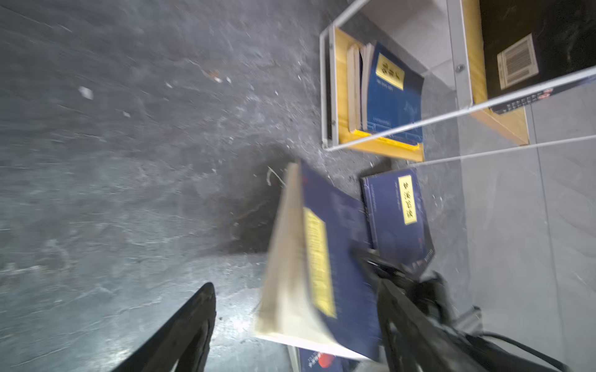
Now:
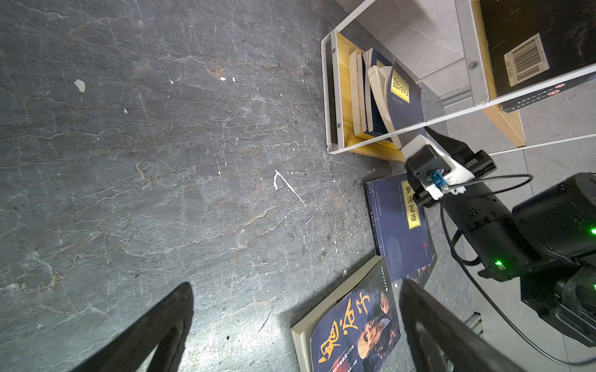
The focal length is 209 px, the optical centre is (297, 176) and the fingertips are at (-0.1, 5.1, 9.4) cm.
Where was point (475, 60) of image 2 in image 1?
[461, 64]
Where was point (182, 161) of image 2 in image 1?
[179, 160]
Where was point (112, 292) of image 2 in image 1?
[118, 275]
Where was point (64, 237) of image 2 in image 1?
[76, 227]
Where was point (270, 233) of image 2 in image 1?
[263, 227]
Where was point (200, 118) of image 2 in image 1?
[196, 119]
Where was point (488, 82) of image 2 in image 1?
[474, 86]
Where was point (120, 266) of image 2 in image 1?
[124, 253]
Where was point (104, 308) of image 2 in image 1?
[111, 288]
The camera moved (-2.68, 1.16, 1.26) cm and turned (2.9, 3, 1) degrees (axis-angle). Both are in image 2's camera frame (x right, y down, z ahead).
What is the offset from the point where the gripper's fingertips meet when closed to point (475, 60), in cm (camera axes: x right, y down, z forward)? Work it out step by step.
In image 1: (461, 64)
Lens distortion: small
Corrected for the turn = (461, 64) rotated by (-2.9, -3, -1) degrees = (439, 79)
Parallax in x = 439 - 475 = -36 px
Pixels from centre = 439 - 297 = 142 px
Depth = (focal length · move right - pixels from centre · move ahead) / parallax = (209 · (-2.68) - 142 · 1.26) / (-36) = (-560.12 - 178.92) / (-36) = -739.04 / (-36) = 20.5 cm
Right of the camera ≈ 17.5 cm
Down from the camera ≈ -10.6 cm
From the fingertips = (right, down, depth) - fingertips = (17.5, -10.6, 20.5) - (-0.1, 5.1, 9.4) = (17.6, -15.7, 11.1) cm
Would the fingertips close on that exact spot? no
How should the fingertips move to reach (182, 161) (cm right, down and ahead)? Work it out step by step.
In image 1: (179, 160)
Lens distortion: small
Corrected for the turn = (179, 160) rotated by (-2.9, -3, -1) degrees = (164, 172)
Parallax in x = 164 - 182 = -18 px
Pixels from centre = 164 - 297 = -133 px
Depth = (focal length · move right - pixels from centre · move ahead) / parallax = (209 · (-2.68) - (-133) · 1.26) / (-18) = (-560.12 - (-167.58)) / (-18) = -392.54 / (-18) = 21.8 cm
Right of the camera ≈ -12.0 cm
Down from the camera ≈ -1.4 cm
From the fingertips = (right, down, depth) - fingertips = (-12.0, -1.4, 21.8) - (-0.1, 5.1, 9.4) = (-11.9, -6.5, 12.4) cm
Would the fingertips close on that exact spot? no
